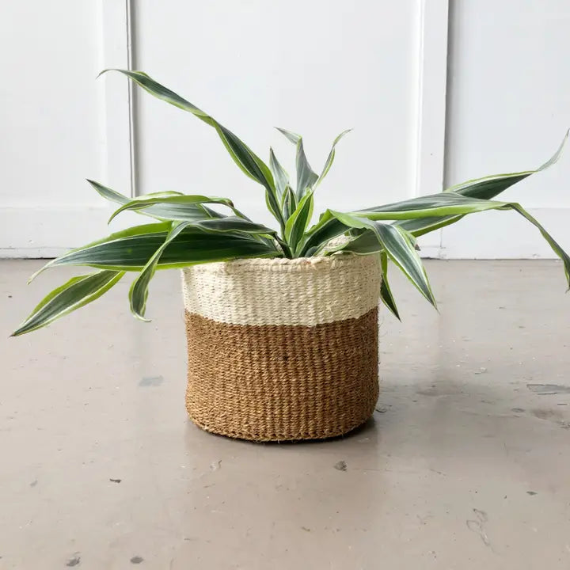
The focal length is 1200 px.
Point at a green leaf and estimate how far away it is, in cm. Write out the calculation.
Position in the image: (174, 253)
Edges: (41, 270), (271, 244)
Apparent size = √((271 − 41)² + (270 − 244)²) = 231 px
Actual size ≈ 23.7 cm
Depth = focal length × actual size ÷ apparent size = 1200 × 23.7 ÷ 231 = 123.1 cm
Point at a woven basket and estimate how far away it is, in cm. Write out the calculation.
Position in the image: (282, 345)
Edges: (188, 370), (377, 320)
Apparent size = √((377 − 188)² + (370 − 320)²) = 196 px
Actual size ≈ 20.7 cm
Depth = focal length × actual size ÷ apparent size = 1200 × 20.7 ÷ 196 = 126.7 cm
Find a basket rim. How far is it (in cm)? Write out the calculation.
Position in the image: (282, 263)
Edges: (182, 269), (372, 256)
Apparent size = √((372 − 182)² + (269 − 256)²) = 190 px
Actual size ≈ 19.6 cm
Depth = focal length × actual size ÷ apparent size = 1200 × 19.6 ÷ 190 = 123.8 cm
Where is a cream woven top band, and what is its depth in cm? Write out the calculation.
Position in the image: (283, 289)
Edges: (184, 294), (378, 286)
Apparent size = √((378 − 184)² + (294 − 286)²) = 194 px
Actual size ≈ 20.3 cm
Depth = focal length × actual size ÷ apparent size = 1200 × 20.3 ÷ 194 = 125.6 cm
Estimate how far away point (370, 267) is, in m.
1.30
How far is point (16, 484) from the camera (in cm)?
120.2
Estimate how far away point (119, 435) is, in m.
1.33
